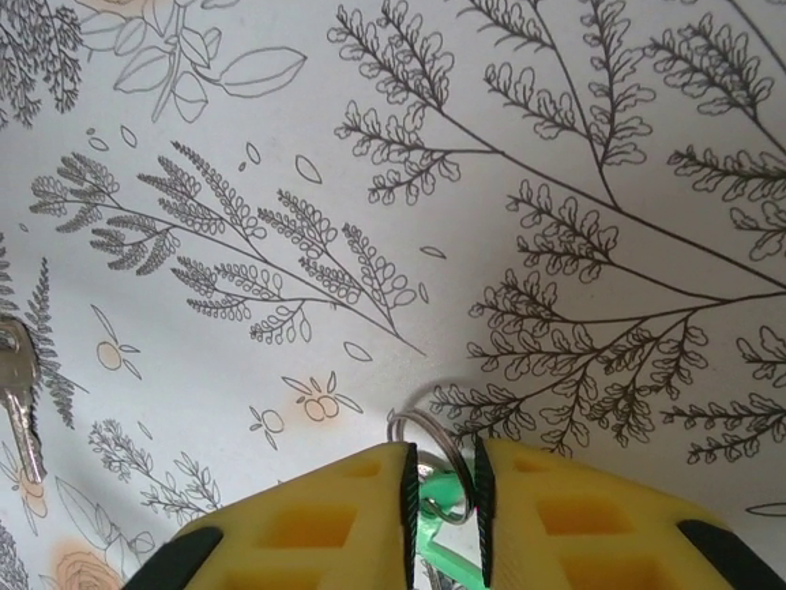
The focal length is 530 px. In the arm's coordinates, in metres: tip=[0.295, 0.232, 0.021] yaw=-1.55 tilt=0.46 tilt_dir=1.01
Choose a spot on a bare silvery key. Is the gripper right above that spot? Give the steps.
Bare silvery key: pixel (19, 372)
Spot straight below the gripper: (460, 445)
Offset right in the picture ≈ -0.133 m
Offset up in the picture ≈ -0.005 m (measured in the arm's xy plane; from this camera angle, the point appears above the landing spot)
Picture right, in the arm's axes = (cos(yaw), sin(yaw)) = (cos(-1.55), sin(-1.55)) = (0.021, -1.000)
Picture up, in the arm's axes = (-sin(yaw), cos(yaw)) = (1.000, 0.021)
Move = offset right × picture right + offset up × picture up = -0.133 × (0.021, -1.000) + (-0.005) × (1.000, 0.021) = (-0.008, 0.133) m
Target = tip + move = (0.295, 0.232) + (-0.008, 0.133) = (0.287, 0.365) m
Distance to move = √((-0.008)² + 0.133²) = 0.133 m
Lined up (within 0.02 m)? 0.133 ≥ 0.02, so no
